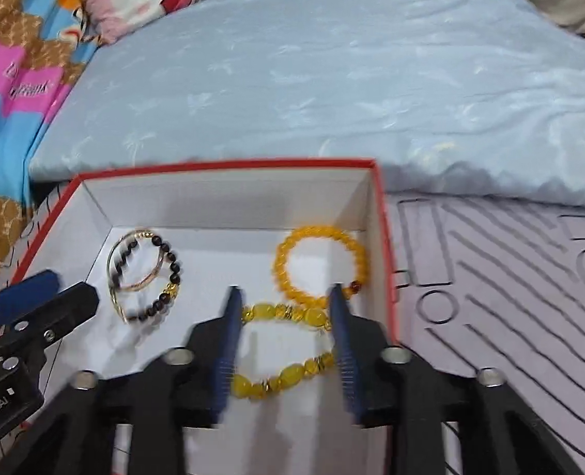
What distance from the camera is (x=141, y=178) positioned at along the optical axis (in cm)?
20.8

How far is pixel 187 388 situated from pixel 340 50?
408mm

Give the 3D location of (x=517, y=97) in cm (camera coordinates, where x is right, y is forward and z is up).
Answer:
(25.7, 27.2, 15.3)

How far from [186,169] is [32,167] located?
0.265 meters

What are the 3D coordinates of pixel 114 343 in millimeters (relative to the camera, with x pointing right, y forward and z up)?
(-122, 190, -76)

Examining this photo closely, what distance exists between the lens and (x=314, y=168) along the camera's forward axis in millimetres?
189

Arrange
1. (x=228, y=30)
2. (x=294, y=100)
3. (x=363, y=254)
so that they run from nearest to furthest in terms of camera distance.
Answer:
(x=363, y=254), (x=294, y=100), (x=228, y=30)

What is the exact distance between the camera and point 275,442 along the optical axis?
0.147m

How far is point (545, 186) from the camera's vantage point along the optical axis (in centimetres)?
20.4

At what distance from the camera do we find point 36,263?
6.76 inches

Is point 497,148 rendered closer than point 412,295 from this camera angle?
No

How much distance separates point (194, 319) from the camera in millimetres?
198

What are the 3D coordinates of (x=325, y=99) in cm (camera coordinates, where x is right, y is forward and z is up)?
(3.2, 28.3, 13.0)

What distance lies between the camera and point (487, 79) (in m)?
0.298

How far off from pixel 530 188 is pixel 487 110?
0.097m

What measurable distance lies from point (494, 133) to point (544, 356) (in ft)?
0.624

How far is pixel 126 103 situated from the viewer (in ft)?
1.085

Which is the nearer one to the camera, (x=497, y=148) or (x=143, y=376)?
(x=143, y=376)

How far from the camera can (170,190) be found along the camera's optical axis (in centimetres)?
21.5

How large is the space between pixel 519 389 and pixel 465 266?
0.093 meters

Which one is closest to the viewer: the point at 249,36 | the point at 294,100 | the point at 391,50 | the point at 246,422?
the point at 246,422

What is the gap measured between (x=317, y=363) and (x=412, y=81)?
289 millimetres

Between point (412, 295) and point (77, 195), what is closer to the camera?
point (412, 295)
